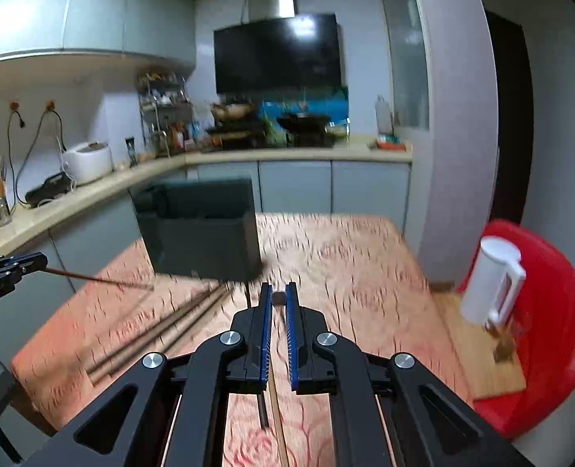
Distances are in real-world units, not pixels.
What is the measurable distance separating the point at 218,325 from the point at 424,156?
0.95 meters

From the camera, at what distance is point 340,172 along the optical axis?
3.755 feet

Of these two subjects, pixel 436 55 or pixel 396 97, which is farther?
pixel 396 97

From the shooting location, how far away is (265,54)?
4.297 feet

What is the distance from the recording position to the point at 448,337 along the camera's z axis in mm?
262

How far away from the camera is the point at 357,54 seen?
50.88 inches

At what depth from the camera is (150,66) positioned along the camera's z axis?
1161 mm

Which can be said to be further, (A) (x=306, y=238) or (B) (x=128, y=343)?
(A) (x=306, y=238)

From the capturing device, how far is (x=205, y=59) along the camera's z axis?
1.47m

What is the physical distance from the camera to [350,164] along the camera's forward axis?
44.03 inches

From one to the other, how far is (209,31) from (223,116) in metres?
0.89

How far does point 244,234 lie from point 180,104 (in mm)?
1592

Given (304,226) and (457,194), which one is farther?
(457,194)

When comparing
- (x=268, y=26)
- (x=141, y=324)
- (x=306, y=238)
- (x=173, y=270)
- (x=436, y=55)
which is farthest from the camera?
(x=268, y=26)

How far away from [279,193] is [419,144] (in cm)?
72.8

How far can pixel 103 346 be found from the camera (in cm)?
26.1

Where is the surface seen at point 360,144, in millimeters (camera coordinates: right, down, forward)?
(430, -515, 1342)

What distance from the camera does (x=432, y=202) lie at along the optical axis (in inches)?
33.12

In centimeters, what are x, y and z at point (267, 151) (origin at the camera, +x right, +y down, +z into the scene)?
(-9.9, -40.8, 118.6)

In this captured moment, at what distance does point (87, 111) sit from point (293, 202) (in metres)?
1.41

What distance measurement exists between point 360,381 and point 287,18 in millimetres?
1807

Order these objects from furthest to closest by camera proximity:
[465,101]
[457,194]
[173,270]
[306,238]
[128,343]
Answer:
1. [457,194]
2. [465,101]
3. [306,238]
4. [173,270]
5. [128,343]

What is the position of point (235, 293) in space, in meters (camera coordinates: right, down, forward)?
(-0.083, 0.097, 0.386)
